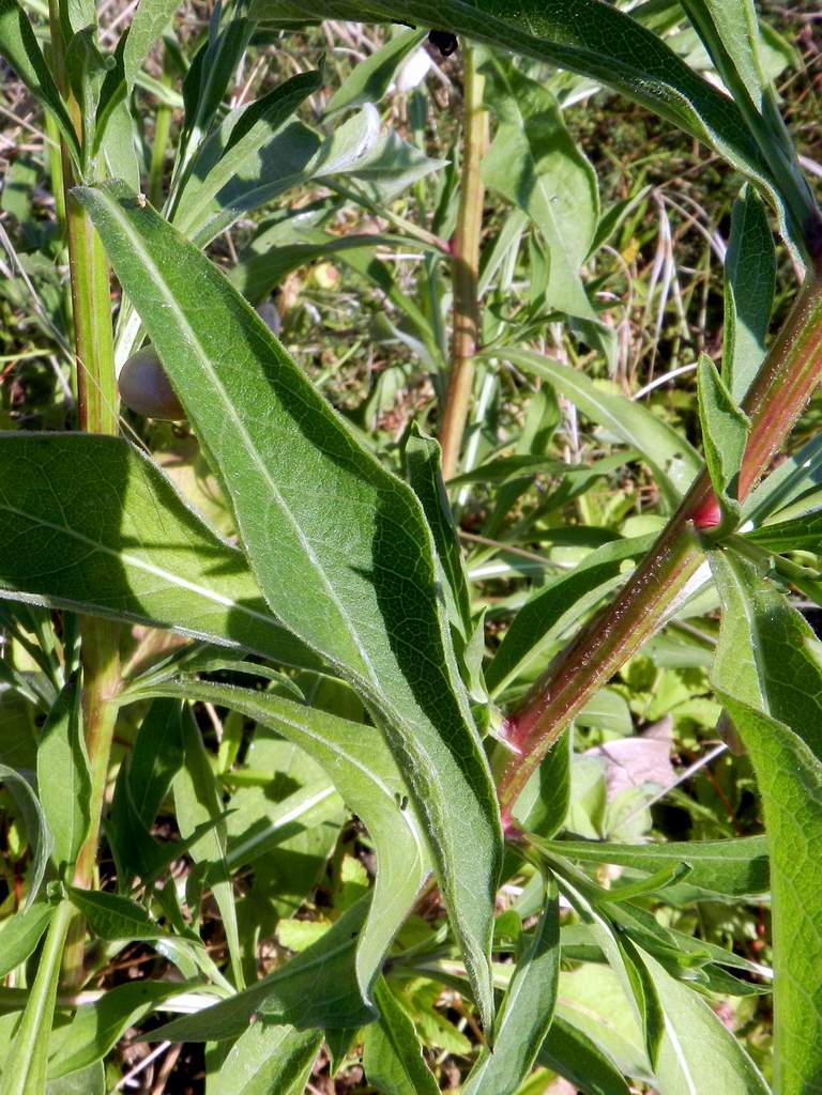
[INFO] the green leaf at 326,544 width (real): 2.5 cm
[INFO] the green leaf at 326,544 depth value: 21.8 cm
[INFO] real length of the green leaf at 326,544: 12.7 cm
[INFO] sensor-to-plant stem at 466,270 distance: 40.6 cm
